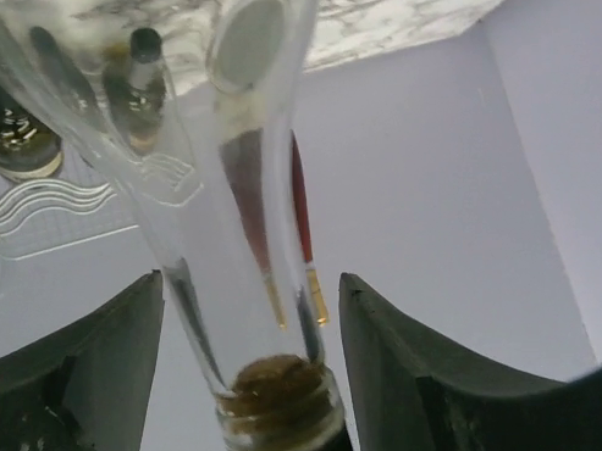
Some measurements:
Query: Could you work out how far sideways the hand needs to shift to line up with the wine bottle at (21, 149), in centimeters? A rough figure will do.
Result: It's 21 cm left.
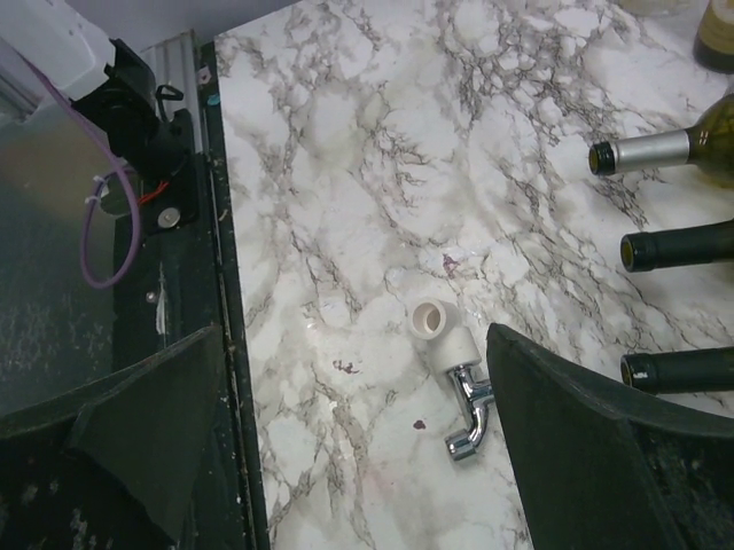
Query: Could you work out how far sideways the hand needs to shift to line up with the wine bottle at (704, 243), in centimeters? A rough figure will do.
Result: It's 25 cm right.
